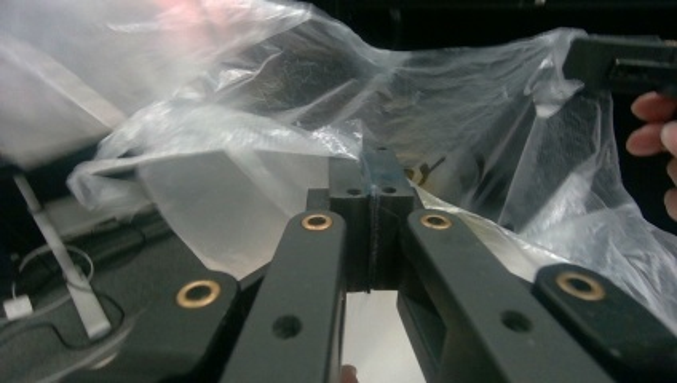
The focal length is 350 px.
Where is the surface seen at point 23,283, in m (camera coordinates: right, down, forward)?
(-1.314, 0.380, 1.432)

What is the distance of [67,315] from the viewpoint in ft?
4.469

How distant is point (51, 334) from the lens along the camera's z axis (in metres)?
1.286

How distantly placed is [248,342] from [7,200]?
1.726m

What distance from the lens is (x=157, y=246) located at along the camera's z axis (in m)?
1.749

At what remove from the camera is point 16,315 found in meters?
1.327

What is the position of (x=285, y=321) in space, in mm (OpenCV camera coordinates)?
(-9, 21, 56)

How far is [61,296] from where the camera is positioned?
1440 mm

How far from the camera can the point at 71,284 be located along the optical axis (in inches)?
57.11

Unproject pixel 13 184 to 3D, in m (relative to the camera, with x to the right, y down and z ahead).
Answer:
(-1.191, -0.028, 1.259)

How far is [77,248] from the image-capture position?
1.533 metres

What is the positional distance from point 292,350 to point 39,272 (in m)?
1.887

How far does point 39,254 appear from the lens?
1401mm

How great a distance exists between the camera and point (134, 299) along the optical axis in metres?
1.456
